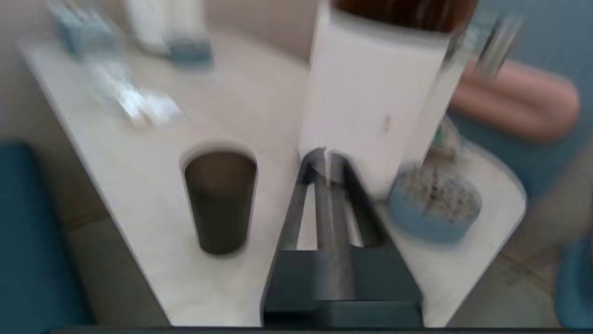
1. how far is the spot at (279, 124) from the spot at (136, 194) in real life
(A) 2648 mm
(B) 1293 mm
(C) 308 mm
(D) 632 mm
(C) 308 mm
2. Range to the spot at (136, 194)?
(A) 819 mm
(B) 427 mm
(B) 427 mm
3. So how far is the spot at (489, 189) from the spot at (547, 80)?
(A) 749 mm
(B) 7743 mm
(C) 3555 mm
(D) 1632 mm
(A) 749 mm
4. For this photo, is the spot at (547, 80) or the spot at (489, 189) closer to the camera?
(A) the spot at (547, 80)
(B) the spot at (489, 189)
(B) the spot at (489, 189)
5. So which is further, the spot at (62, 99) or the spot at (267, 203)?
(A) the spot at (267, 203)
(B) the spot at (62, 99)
(B) the spot at (62, 99)
